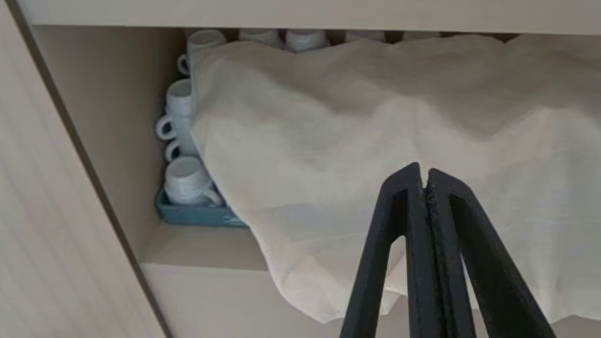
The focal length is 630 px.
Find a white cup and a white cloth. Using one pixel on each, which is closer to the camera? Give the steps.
White cup: pixel (189, 181), depth ≈ 93.3 cm
White cloth: pixel (554, 117), depth ≈ 79.0 cm
Comparison: 79.0 < 93.3
Closer: white cloth
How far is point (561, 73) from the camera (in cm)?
83.8
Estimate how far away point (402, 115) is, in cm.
82.4
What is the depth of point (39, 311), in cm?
102.0
